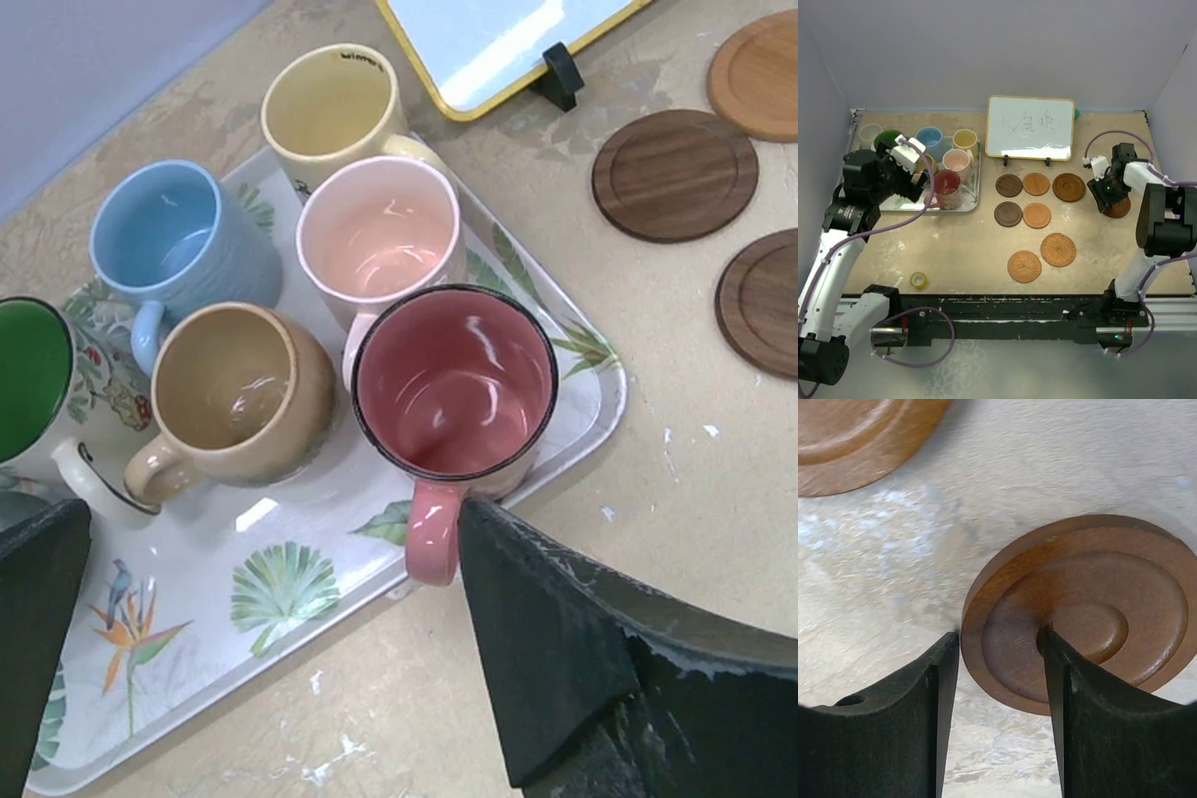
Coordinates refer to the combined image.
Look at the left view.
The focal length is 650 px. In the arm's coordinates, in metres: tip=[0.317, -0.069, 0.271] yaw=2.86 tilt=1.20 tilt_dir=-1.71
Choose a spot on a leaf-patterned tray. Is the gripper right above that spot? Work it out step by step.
Leaf-patterned tray: at (266, 567)
Going straight down, the gripper lands at: (399, 569)
Gap right in the image ~ -0.100 m
Gap up in the image ~ 0.013 m
Image right, in the arm's axes = (cos(yaw), sin(yaw)) = (cos(2.86), sin(2.86)) = (-0.961, 0.278)
Image up, in the arm's axes = (-sin(yaw), cos(yaw)) = (-0.278, -0.961)
Move = gap right * image right + gap up * image up = -0.100 * (-0.961, 0.278) + 0.013 * (-0.278, -0.961) = (0.092, -0.040) m
Goal = tip + move = (0.317, -0.069) + (0.092, -0.040) = (0.409, -0.109) m
Distance to move = sqrt(0.092**2 + (-0.040)**2) = 0.100 m
Lined up (within 0.02 m)? 0.100 >= 0.02, so no
